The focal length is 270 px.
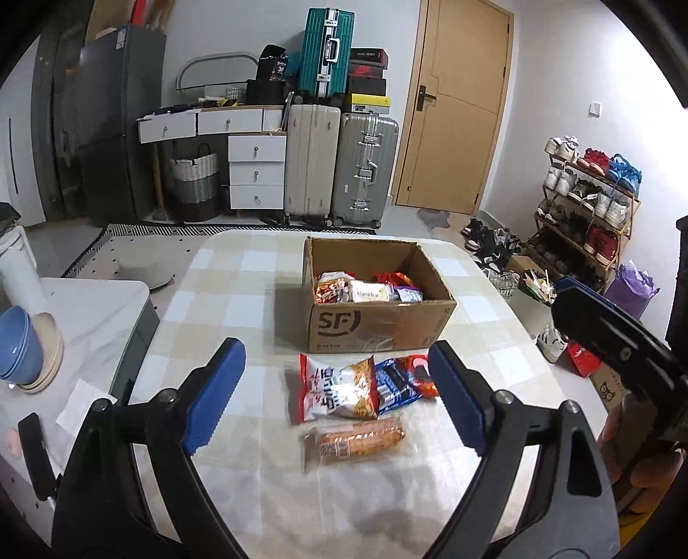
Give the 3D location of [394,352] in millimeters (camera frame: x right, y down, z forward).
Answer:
(104, 149, 464)

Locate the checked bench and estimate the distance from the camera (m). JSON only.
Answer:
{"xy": [214, 310], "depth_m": 0.483}

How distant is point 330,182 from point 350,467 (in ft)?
5.853

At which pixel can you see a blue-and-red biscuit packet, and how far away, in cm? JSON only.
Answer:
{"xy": [404, 382], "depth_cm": 37.5}

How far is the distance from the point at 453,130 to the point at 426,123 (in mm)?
299

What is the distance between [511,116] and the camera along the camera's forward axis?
6.474 ft

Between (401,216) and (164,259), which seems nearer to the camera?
(164,259)

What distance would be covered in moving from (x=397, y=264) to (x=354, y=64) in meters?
1.691

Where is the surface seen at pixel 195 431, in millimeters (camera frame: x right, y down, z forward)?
(-44, 49, 62)

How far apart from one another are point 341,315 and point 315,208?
1.652 metres

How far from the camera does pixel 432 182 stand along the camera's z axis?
242.6 centimetres

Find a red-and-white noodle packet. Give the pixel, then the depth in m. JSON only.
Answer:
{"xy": [338, 394], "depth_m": 0.332}

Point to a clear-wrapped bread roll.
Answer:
[354,440]

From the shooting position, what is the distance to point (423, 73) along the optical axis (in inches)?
69.52

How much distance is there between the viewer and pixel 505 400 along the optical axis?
0.223 ft

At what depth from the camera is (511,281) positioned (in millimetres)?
1506

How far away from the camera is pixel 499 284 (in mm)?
1549

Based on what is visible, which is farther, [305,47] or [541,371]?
[305,47]

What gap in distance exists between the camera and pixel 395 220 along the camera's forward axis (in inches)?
88.65

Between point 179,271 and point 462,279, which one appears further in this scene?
point 179,271

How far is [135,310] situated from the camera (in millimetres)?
558
